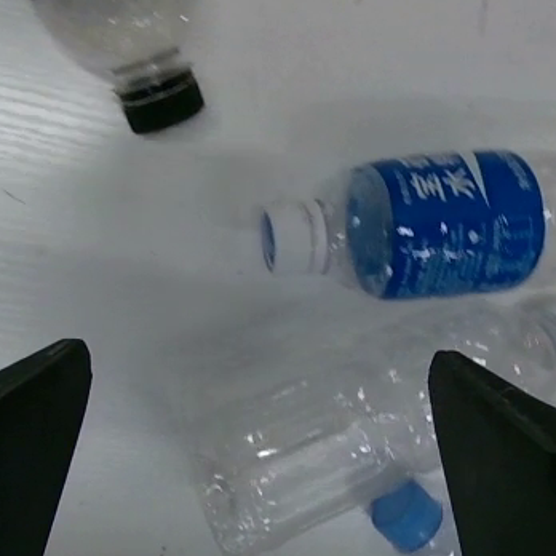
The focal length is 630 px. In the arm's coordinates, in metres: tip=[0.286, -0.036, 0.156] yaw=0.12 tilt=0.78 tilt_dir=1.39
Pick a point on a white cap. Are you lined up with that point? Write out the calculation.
White cap: pixel (293, 226)
Spot straight below the gripper: (179, 277)
Error right in the image ≈ 0.040 m
Error up in the image ≈ 0.025 m
Image right, in the arm's axes = (cos(yaw), sin(yaw)) = (cos(0.12), sin(0.12)) = (0.993, 0.120)
Image up, in the arm's axes = (-sin(yaw), cos(yaw)) = (-0.120, 0.993)
Move = error right × image right + error up × image up = 0.040 × (0.993, 0.120) + 0.025 × (-0.120, 0.993) = (0.037, 0.030) m
New position = tip + move = (0.286, -0.036) + (0.037, 0.030) = (0.323, -0.006) m
Distance to move = √(0.037² + 0.030²) = 0.048 m
Lined up (within 0.02 m)? 0.048 ≥ 0.02, so no
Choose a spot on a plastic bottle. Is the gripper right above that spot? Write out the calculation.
Plastic bottle: pixel (293, 456)
Spot straight below the gripper: (179, 277)
Error right in the image ≈ 0.056 m
Error up in the image ≈ -0.093 m
Image right, in the arm's axes = (cos(yaw), sin(yaw)) = (cos(0.12), sin(0.12)) = (0.993, 0.120)
Image up, in the arm's axes = (-sin(yaw), cos(yaw)) = (-0.120, 0.993)
Move = error right × image right + error up × image up = 0.056 × (0.993, 0.120) + (-0.093) × (-0.120, 0.993) = (0.067, -0.086) m
New position = tip + move = (0.286, -0.036) + (0.067, -0.086) = (0.353, -0.122) m
Distance to move = √(0.067² + (-0.086)²) = 0.109 m
Lined up (within 0.02 m)? 0.109 ≥ 0.02, so no
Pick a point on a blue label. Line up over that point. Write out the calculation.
Blue label: pixel (467, 213)
Spot straight below the gripper: (179, 277)
Error right in the image ≈ 0.108 m
Error up in the image ≈ 0.031 m
Image right, in the arm's axes = (cos(yaw), sin(yaw)) = (cos(0.12), sin(0.12)) = (0.993, 0.120)
Image up, in the arm's axes = (-sin(yaw), cos(yaw)) = (-0.120, 0.993)
Move = error right × image right + error up × image up = 0.108 × (0.993, 0.120) + 0.031 × (-0.120, 0.993) = (0.104, 0.044) m
New position = tip + move = (0.286, -0.036) + (0.104, 0.044) = (0.390, 0.008) m
Distance to move = √(0.104² + 0.044²) = 0.113 m
Lined up already (within 0.02 m)? 0.113 ≥ 0.02, so no
